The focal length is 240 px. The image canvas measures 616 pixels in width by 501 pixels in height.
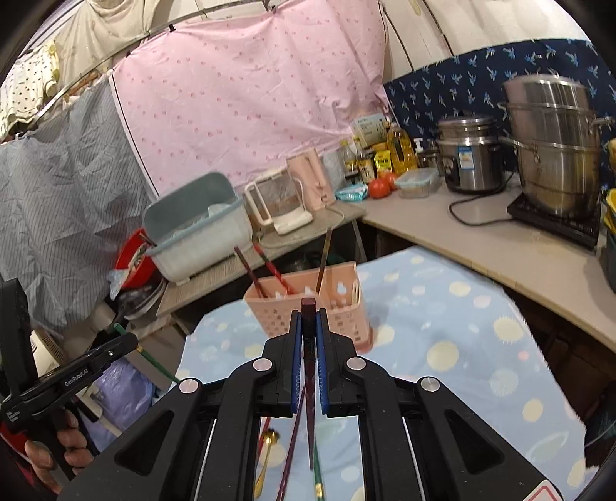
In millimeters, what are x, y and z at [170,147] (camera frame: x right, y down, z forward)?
(-599, -480, 815)

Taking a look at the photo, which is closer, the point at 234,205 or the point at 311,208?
the point at 234,205

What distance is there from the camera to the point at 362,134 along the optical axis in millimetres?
1110

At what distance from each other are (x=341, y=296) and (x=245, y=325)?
28.6 centimetres

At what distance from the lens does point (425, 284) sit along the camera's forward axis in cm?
46.6

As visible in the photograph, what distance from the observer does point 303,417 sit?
306 mm

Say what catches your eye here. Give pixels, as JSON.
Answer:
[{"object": "basket", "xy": [339, 308]}, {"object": "dark red chopstick", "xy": [309, 308]}]

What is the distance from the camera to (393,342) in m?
0.376

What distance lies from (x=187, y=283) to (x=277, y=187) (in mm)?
500

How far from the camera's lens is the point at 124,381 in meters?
0.726

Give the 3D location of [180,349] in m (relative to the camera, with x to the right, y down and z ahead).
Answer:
(-0.513, 0.357, 0.797)

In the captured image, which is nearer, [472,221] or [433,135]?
[472,221]

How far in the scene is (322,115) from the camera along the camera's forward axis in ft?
3.363

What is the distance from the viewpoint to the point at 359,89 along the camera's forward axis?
1000 mm

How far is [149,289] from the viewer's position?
803 millimetres

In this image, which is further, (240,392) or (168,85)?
(168,85)

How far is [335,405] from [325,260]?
0.309 meters

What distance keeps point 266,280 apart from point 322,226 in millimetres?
419
